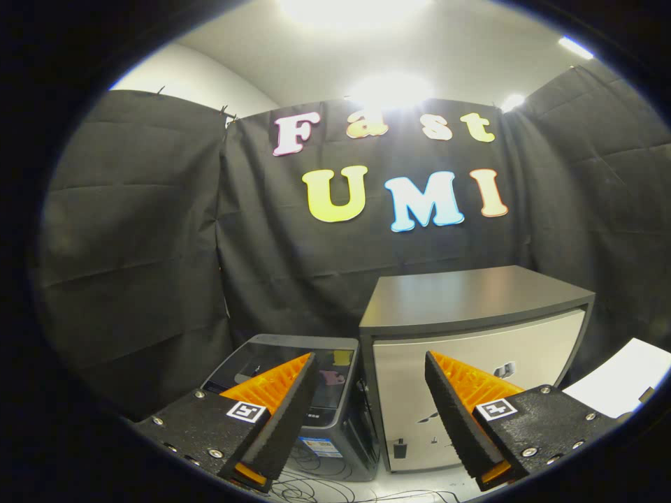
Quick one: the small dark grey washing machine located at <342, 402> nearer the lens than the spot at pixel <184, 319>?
Yes.
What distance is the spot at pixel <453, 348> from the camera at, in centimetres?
25.2 cm.
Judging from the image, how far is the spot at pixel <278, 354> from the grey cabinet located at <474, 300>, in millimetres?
561 mm.
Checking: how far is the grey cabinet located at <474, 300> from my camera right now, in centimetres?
30.2 cm.
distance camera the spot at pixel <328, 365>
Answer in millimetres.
513 mm.
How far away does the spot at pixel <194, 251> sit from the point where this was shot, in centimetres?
90.3 cm.
